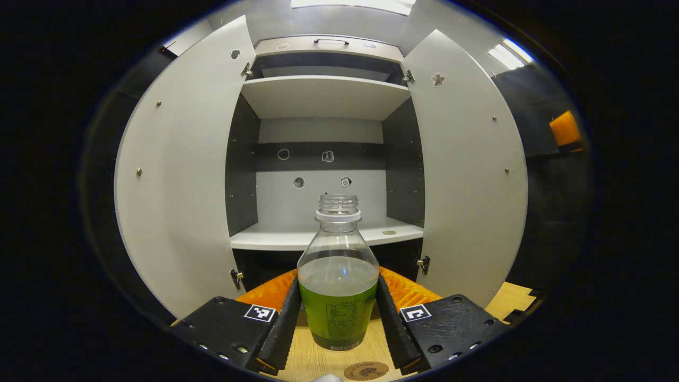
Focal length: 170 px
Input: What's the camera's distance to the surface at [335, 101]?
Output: 0.448 m
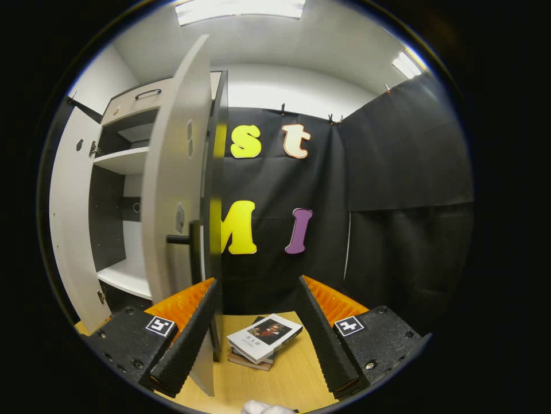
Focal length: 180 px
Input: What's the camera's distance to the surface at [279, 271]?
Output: 0.910 m
